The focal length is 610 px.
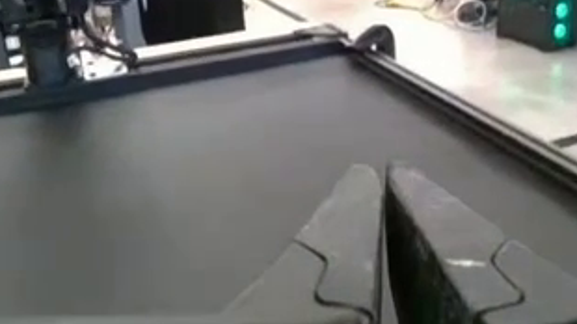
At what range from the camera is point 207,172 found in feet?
1.720

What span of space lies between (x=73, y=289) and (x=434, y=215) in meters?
0.355

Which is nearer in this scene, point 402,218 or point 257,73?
point 402,218

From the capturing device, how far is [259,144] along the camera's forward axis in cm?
56.5

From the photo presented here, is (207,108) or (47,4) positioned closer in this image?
(47,4)

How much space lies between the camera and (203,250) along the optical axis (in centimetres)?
42.3

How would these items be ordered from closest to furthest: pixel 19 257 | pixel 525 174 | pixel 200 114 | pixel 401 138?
pixel 19 257
pixel 525 174
pixel 401 138
pixel 200 114

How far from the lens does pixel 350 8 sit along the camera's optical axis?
13.030 feet

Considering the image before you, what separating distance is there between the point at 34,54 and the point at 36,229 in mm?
295

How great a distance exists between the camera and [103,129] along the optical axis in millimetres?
632

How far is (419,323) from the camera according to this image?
0.280 ft

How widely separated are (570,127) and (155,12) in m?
1.867

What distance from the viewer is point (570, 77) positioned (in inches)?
114.02

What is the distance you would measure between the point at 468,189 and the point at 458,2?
3.607 meters

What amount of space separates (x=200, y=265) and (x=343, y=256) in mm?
343

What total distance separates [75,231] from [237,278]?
0.462ft

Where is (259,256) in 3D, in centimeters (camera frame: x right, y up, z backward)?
(-1.8, -6.1, -41.0)

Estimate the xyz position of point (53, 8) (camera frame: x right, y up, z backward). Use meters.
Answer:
(-0.221, 0.145, -0.571)

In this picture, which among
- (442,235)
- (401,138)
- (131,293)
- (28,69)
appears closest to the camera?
(442,235)

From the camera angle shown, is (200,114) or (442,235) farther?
(200,114)

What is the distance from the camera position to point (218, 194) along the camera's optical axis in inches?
19.26

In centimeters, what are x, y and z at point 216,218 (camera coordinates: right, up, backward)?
(-5.2, -4.0, -45.5)

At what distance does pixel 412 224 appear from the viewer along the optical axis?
0.281 feet
